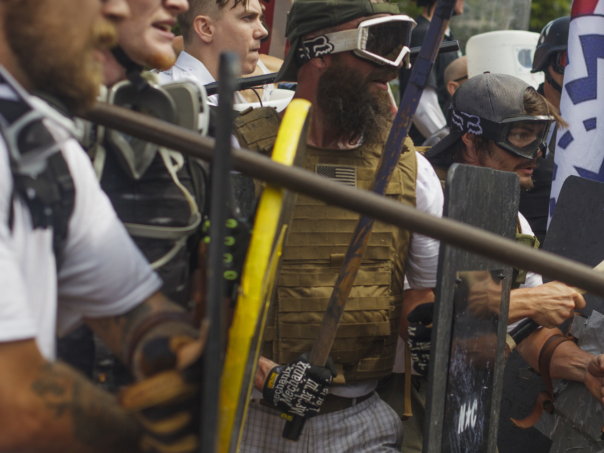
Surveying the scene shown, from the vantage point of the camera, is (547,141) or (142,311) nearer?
(142,311)

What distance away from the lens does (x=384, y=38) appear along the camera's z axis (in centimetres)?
328

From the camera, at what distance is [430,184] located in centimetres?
337

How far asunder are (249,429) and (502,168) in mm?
1321

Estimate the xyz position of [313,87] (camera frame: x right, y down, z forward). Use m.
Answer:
(0.03, -0.37, 3.34)

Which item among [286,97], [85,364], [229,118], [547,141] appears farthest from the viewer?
[547,141]

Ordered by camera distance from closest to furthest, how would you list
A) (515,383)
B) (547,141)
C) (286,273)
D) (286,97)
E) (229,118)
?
1. (229,118)
2. (286,273)
3. (515,383)
4. (286,97)
5. (547,141)

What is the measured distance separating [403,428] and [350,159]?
0.77 meters

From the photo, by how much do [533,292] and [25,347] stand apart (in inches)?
79.1

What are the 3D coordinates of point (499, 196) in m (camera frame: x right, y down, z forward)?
(0.52, -0.08, 3.22)

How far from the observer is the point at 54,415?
5.32ft

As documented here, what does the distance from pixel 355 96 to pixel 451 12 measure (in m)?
0.47

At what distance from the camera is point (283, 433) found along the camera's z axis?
3164mm

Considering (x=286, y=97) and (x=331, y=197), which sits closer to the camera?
(x=331, y=197)

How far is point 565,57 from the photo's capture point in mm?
5619

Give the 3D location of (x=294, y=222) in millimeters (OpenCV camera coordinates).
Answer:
(-18, -10, 3230)

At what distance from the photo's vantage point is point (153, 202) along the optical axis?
233 centimetres

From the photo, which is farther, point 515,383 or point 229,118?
point 515,383

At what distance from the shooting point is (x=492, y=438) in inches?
130

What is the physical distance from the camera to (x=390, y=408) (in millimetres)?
3346

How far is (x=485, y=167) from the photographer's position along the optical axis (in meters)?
3.25

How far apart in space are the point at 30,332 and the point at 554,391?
91.1 inches

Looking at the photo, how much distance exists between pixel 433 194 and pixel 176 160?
1135 mm
